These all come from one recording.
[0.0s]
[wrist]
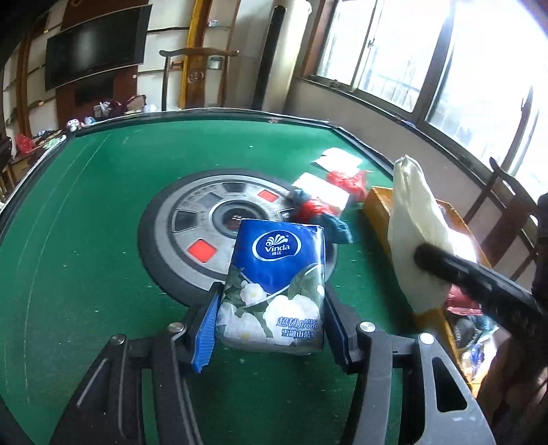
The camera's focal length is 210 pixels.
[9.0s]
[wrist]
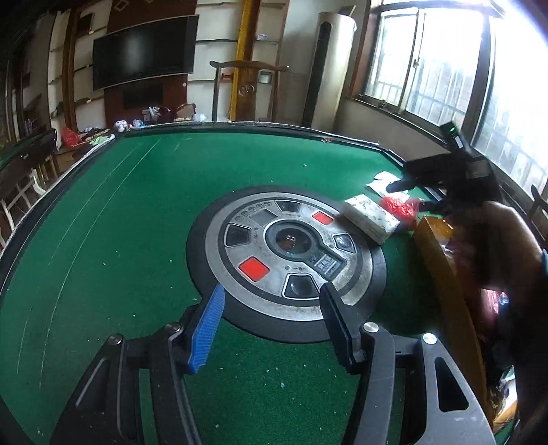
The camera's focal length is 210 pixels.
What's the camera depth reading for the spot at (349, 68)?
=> 1452 millimetres.
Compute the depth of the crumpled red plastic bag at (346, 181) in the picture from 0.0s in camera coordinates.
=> 296 millimetres.
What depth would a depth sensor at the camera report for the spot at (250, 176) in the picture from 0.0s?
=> 304 millimetres.
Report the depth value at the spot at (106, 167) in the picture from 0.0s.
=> 257 millimetres.
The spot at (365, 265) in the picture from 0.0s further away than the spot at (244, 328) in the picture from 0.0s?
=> Yes.
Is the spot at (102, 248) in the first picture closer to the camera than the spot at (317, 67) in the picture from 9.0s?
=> Yes.
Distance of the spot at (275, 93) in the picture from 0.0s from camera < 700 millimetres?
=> No.
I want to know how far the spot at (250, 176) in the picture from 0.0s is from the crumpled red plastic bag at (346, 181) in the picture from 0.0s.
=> 143 millimetres.
